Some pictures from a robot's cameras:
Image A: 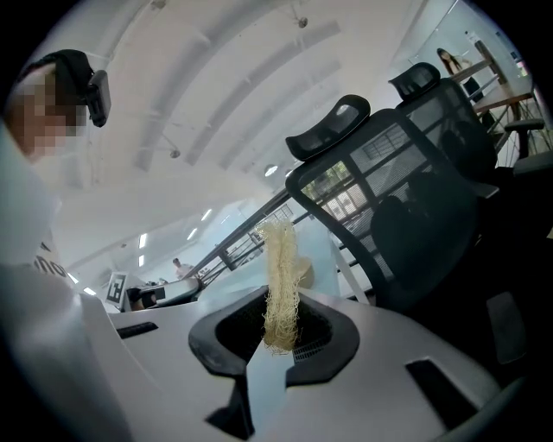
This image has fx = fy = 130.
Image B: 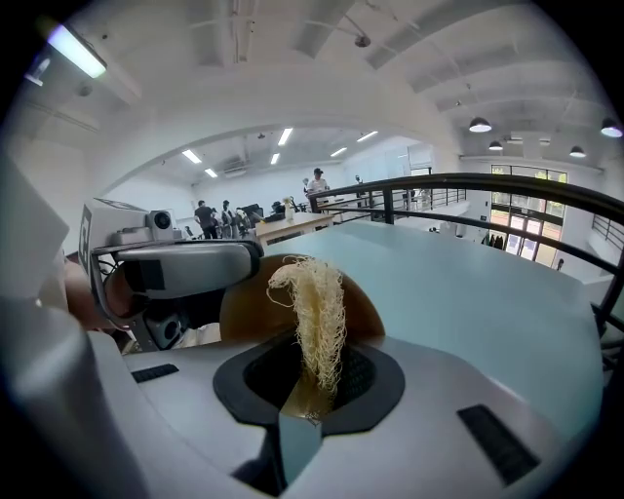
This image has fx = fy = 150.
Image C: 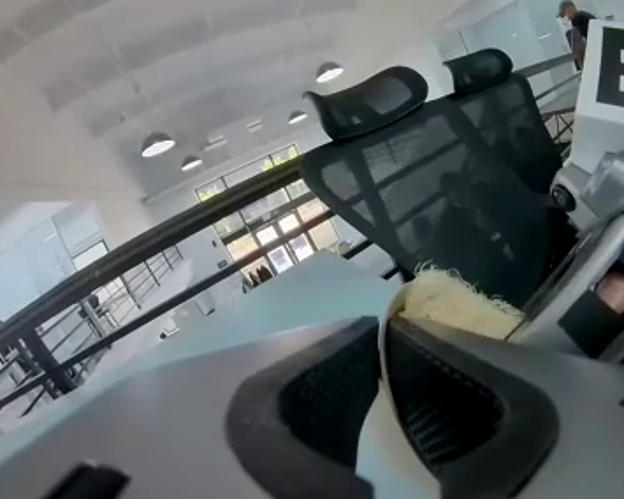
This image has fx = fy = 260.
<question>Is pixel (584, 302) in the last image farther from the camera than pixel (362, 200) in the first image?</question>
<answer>nope</answer>
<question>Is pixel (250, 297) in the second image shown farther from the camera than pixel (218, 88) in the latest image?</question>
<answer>nope</answer>
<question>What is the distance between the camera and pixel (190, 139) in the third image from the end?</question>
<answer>2.50 m</answer>
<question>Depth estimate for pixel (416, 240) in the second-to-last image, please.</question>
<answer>0.54 m</answer>
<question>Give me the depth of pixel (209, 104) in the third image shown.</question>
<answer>4.78 m</answer>
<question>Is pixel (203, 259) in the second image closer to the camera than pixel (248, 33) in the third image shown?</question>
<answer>yep</answer>
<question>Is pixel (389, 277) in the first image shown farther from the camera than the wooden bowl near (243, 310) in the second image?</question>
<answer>yep</answer>
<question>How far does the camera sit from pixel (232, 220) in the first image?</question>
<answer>5.95 m</answer>
